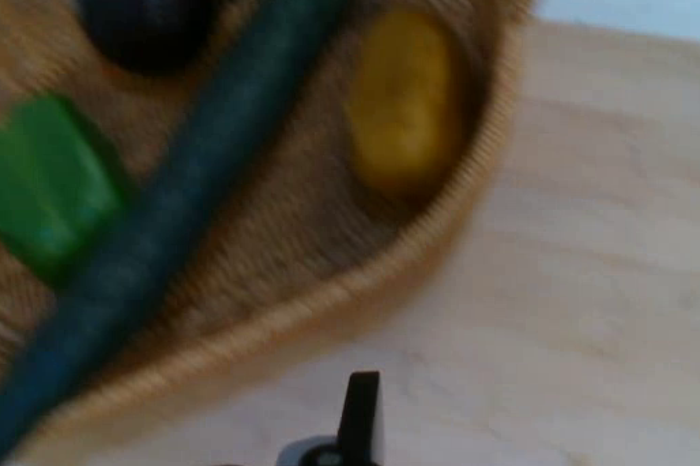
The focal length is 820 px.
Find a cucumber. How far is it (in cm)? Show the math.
Location: (176, 211)
Opposite edges: (140, 193), (202, 236)
Size in the image = sqrt((202 - 140)^2 + (236 - 193)^2) = 75 px
Actual size: about 3.2 cm
Depth = focal length * actual size / size in the image = 820 * 3.2 / 75 = 35.0 cm
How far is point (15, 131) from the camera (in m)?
0.378
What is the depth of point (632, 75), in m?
0.407
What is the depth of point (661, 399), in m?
0.354
